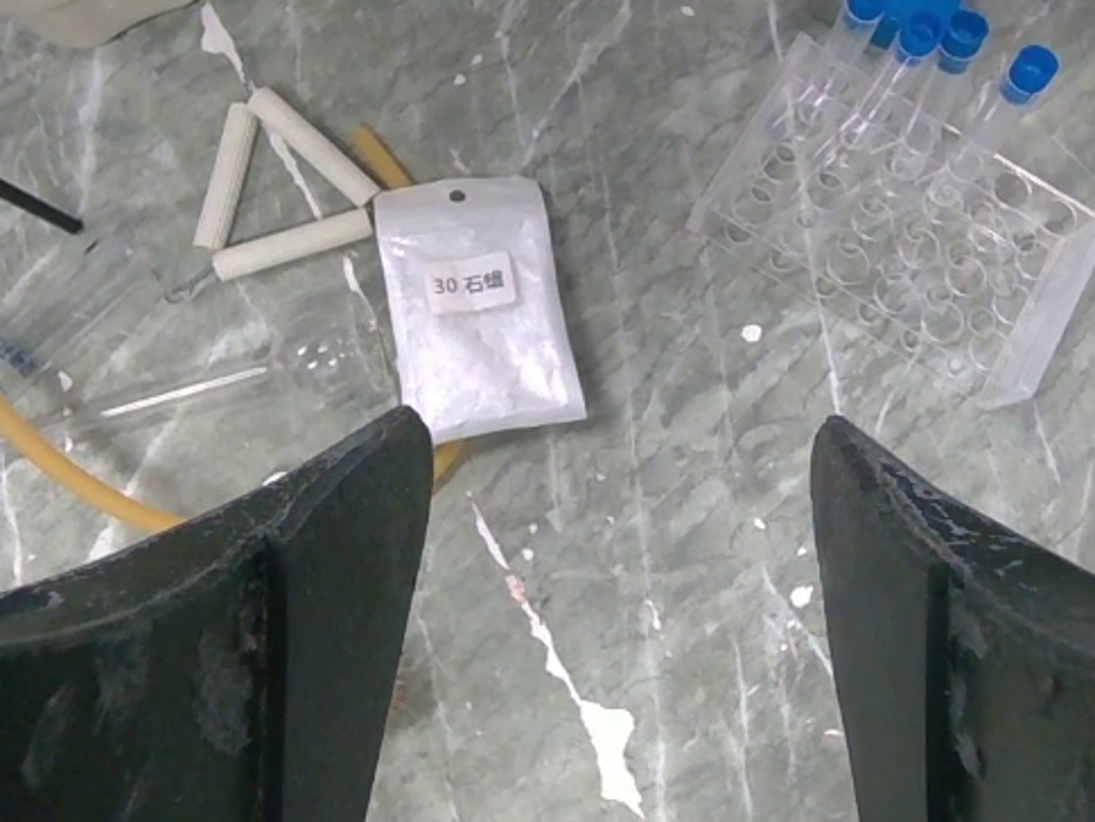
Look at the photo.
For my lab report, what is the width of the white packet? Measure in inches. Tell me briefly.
Probably around 2.2 inches.

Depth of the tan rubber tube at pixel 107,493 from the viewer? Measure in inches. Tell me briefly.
Somewhere near 11.8 inches.

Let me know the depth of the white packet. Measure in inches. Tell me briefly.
Estimated at 12.9 inches.

